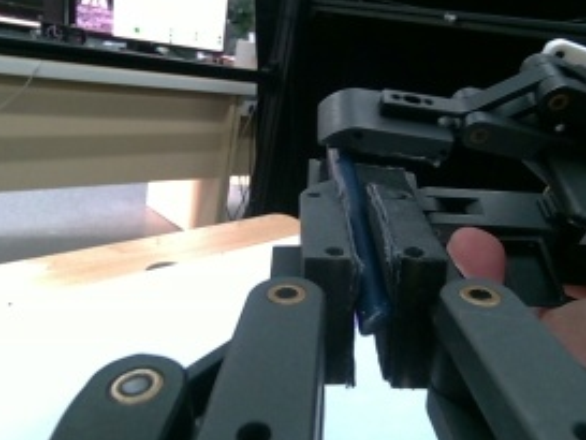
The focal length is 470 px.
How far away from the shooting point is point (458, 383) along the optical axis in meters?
0.076

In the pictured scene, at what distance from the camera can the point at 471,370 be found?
0.064m

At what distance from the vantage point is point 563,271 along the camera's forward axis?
16.1 cm

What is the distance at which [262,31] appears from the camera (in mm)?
1446

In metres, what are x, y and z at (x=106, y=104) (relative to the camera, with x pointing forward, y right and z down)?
(1.520, -0.604, -0.376)

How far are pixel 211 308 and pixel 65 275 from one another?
0.151m

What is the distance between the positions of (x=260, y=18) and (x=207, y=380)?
150.0 cm

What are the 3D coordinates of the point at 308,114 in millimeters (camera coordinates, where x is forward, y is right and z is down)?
(1497, 49, -338)

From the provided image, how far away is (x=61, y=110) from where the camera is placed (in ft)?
4.710

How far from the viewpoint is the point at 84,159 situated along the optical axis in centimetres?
154.7

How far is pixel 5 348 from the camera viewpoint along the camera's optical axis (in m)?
0.305

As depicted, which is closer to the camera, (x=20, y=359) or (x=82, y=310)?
(x=20, y=359)

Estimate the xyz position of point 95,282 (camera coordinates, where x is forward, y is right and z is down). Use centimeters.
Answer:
(43.5, -18.2, 5.7)

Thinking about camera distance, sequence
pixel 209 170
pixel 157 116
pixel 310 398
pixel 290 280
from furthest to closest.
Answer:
pixel 209 170 → pixel 157 116 → pixel 290 280 → pixel 310 398

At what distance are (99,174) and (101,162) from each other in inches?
1.84

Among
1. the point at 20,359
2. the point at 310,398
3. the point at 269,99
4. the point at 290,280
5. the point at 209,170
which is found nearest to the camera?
the point at 310,398

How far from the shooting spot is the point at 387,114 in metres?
0.141

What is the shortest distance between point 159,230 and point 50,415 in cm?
197.3

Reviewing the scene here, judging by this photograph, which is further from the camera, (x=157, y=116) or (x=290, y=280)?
(x=157, y=116)

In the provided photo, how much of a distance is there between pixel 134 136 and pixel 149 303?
1.372m

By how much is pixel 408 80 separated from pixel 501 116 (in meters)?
1.156

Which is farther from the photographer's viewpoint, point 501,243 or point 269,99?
point 269,99

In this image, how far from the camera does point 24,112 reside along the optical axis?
4.490 feet
